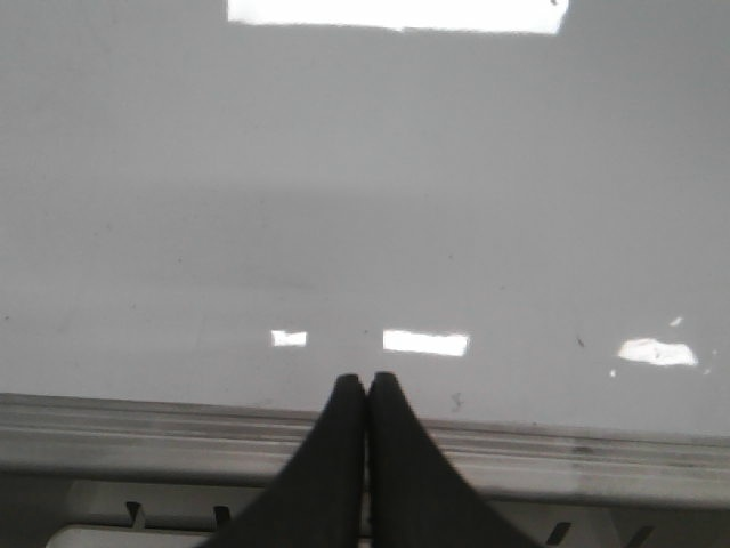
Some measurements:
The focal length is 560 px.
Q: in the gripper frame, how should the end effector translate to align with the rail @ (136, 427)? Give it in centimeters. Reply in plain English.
Jog 6.5 cm to the left and 2.6 cm down.
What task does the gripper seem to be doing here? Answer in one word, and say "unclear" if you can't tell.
Unclear
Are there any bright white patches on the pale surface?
Yes, several.
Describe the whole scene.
A pale grey, slightly marked surface fills most of the view, with several bright white patches on it. Silvery metal strips run along its lower edge, with dark slots below them. A dark, blurry, two-part pointed shape, probably the gripper, rises from the bottom centre.
